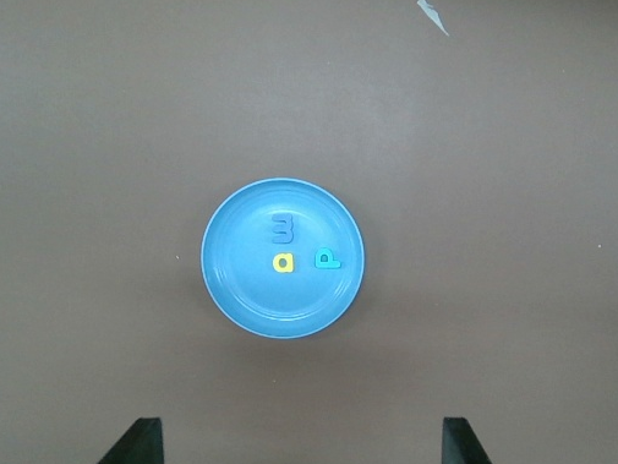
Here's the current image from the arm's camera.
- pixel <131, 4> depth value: 58.0 cm
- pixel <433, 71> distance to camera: 57.5 cm
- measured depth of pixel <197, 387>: 62.2 cm
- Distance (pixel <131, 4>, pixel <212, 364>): 45.1 cm
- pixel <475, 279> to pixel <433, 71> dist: 26.5 cm
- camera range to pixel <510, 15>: 56.6 cm
